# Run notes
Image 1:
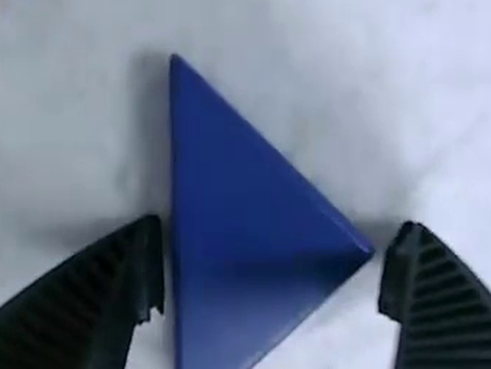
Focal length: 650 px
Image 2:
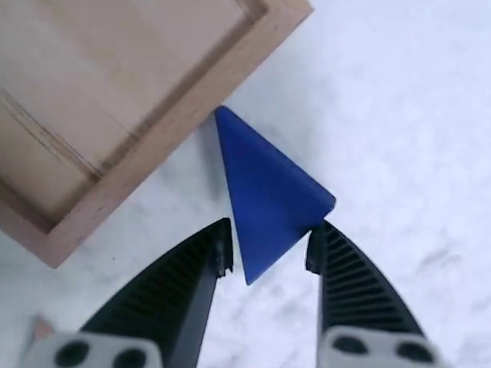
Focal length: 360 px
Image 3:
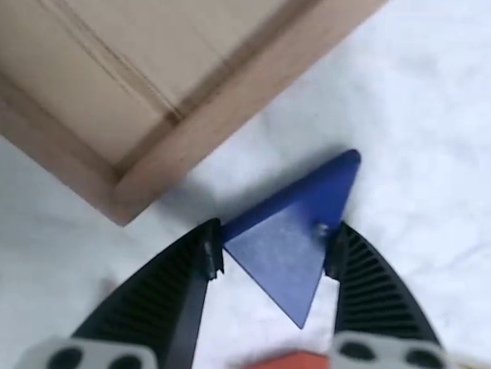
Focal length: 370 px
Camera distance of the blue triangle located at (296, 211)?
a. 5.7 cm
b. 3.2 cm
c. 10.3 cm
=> c.
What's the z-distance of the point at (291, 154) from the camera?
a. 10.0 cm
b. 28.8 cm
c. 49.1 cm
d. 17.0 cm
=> a.
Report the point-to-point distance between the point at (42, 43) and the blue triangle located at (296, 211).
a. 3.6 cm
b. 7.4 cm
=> b.
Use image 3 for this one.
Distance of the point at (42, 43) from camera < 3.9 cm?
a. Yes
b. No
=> b.
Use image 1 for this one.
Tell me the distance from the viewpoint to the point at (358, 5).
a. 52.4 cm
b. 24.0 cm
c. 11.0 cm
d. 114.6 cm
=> c.
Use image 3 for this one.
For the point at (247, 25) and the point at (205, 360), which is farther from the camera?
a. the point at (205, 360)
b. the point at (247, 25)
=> a.
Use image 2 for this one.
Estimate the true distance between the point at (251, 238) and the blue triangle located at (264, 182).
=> 1.9 cm.
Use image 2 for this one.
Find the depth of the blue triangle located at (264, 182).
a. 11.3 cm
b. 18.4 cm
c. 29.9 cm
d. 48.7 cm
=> a.
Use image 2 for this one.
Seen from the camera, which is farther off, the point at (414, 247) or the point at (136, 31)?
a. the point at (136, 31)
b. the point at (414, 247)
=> b.
